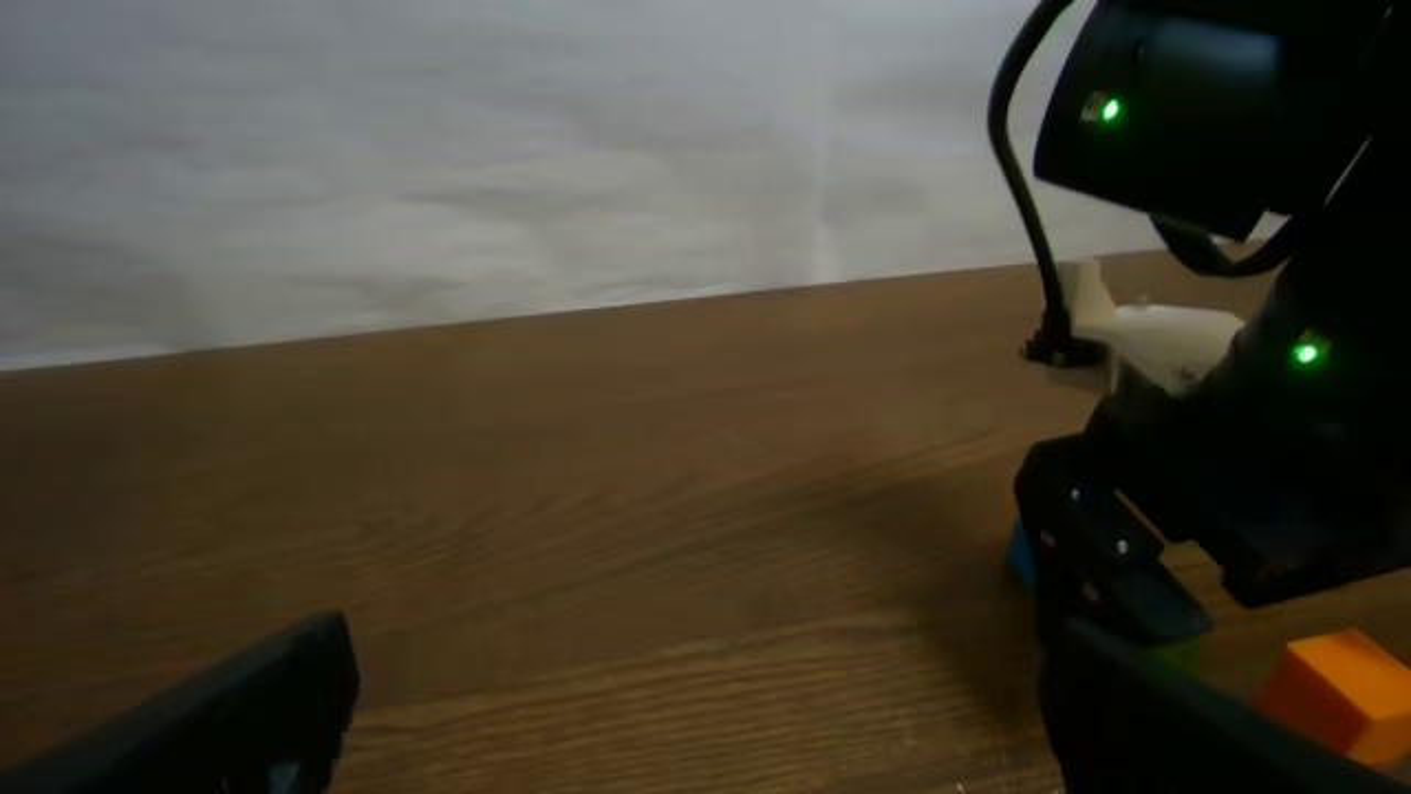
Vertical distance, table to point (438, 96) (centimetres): 18.5
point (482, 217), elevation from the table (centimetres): 9.0
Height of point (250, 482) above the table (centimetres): 0.0
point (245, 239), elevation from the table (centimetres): 8.9
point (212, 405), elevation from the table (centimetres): 0.0
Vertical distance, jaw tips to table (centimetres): 17.2
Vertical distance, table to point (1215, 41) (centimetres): 23.7
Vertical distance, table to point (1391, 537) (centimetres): 11.8
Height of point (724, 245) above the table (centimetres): 4.8
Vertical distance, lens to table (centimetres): 25.1
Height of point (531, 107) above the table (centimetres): 17.3
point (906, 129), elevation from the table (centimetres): 13.8
